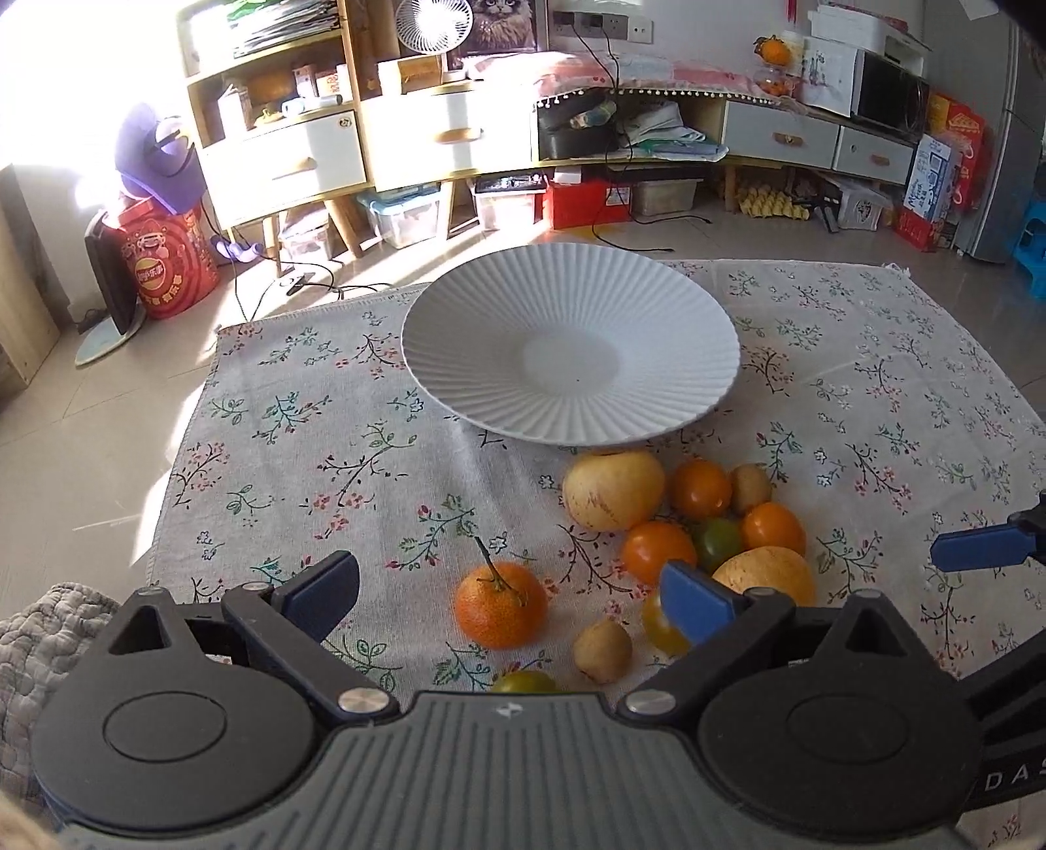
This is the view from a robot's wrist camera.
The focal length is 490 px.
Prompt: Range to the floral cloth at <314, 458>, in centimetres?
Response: That's 27.4 cm.

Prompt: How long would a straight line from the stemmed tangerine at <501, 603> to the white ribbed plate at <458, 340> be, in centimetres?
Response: About 18.1 cm, straight-line.

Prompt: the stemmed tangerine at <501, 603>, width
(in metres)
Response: Probably around 0.039 m.

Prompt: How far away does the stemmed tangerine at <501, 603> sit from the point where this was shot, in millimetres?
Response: Its depth is about 184 mm.

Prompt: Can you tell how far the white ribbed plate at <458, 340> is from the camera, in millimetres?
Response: It's 308 mm away.

